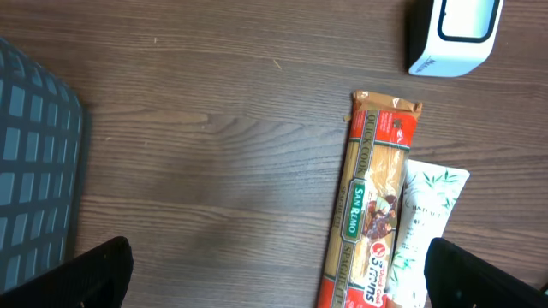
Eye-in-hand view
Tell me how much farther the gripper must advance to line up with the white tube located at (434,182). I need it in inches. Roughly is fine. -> 9 in
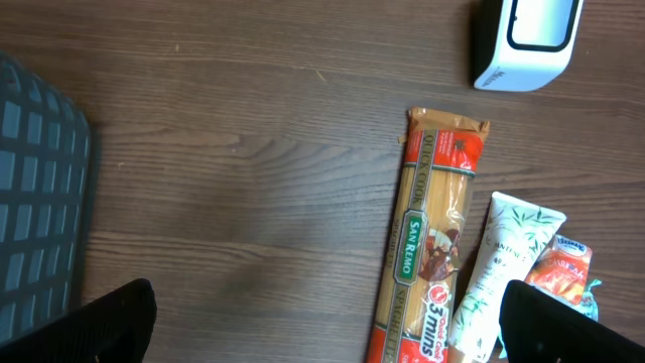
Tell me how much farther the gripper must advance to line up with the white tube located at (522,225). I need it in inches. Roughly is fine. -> 9 in
